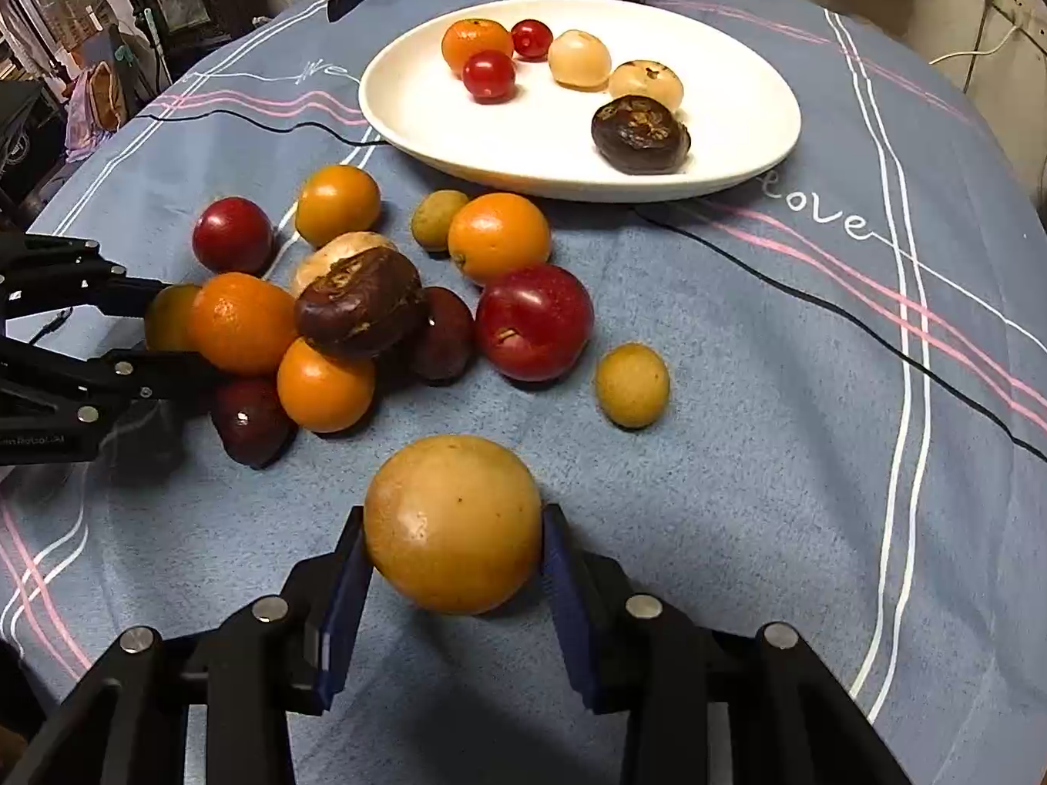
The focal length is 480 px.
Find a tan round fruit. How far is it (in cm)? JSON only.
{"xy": [454, 505], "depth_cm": 10.3}
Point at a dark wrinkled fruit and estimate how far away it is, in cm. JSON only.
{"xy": [639, 136], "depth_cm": 17.9}
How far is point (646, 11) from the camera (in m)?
0.243
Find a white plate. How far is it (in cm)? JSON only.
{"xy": [531, 143], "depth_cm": 21.7}
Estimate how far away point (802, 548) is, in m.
0.119
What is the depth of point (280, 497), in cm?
16.0
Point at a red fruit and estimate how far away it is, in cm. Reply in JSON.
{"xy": [535, 313], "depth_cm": 14.1}
